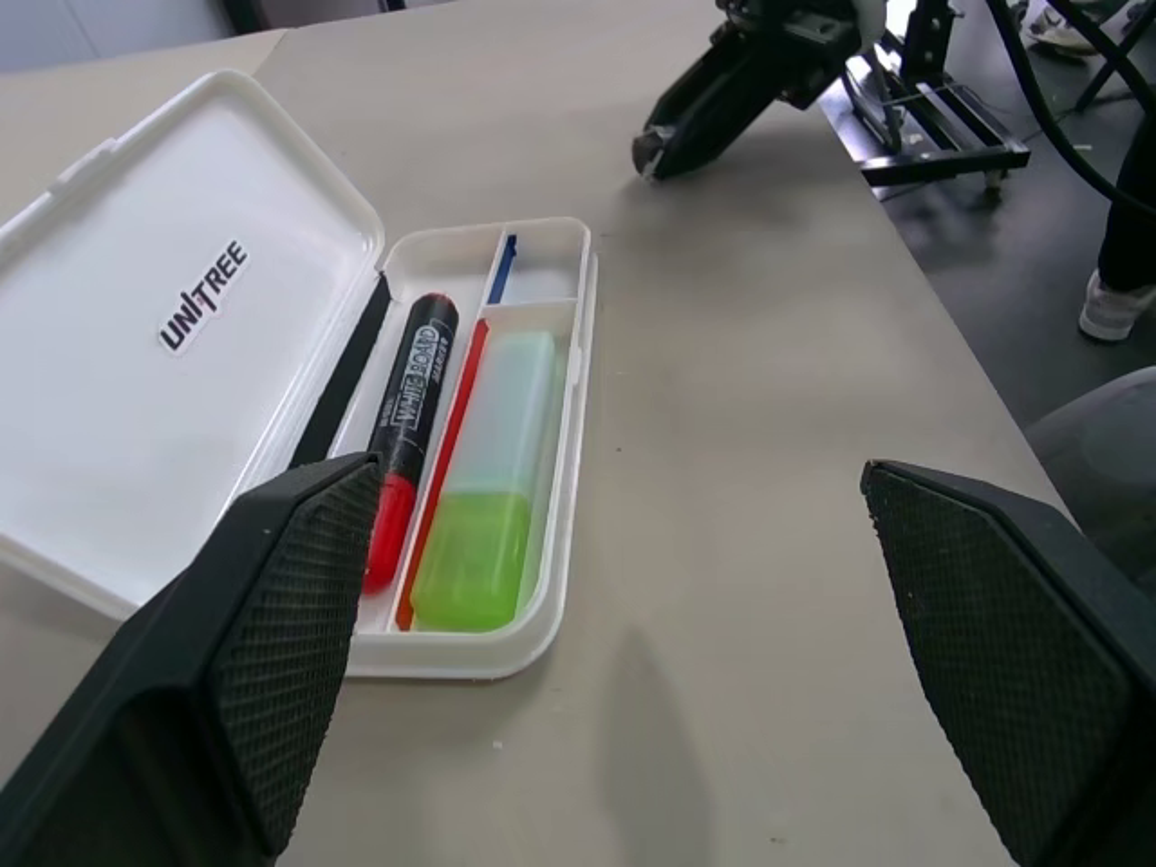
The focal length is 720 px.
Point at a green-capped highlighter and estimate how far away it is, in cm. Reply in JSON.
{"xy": [466, 582], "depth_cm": 18.4}
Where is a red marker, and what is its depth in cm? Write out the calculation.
Position in the image: (407, 410)
Edge pixels: (373, 437), (425, 449)
Size in the image = √((425 - 373)² + (449 - 437)²) = 53 px
Real size ≈ 1.7 cm
Depth = focal length · real size / size in the image = 720 · 1.7 / 53 = 23.1 cm
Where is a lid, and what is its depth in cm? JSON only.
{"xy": [186, 280], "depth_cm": 21.8}
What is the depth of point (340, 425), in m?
0.249
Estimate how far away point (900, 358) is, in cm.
23.8
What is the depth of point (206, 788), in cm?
6.0
